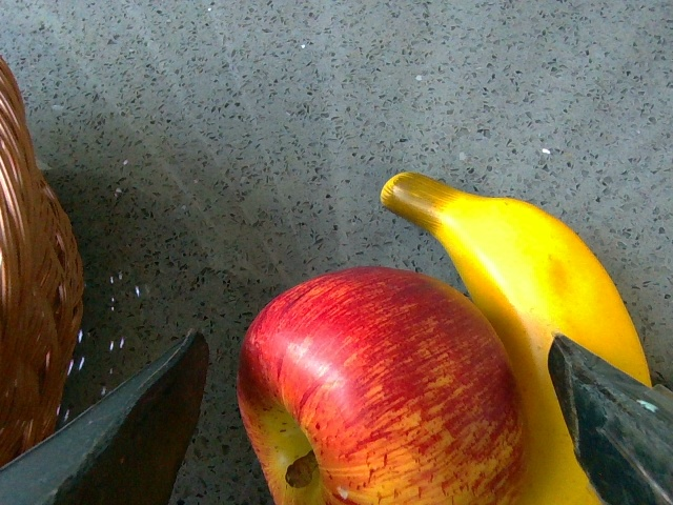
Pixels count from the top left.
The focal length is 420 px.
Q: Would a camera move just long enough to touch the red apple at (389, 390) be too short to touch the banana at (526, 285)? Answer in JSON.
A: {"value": "yes"}
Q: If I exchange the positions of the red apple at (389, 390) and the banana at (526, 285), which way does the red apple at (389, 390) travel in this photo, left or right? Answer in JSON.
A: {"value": "right"}
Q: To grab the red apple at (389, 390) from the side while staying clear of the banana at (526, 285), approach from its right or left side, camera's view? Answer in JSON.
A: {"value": "left"}
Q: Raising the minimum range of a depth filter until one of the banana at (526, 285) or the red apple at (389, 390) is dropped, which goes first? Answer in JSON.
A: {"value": "the red apple"}
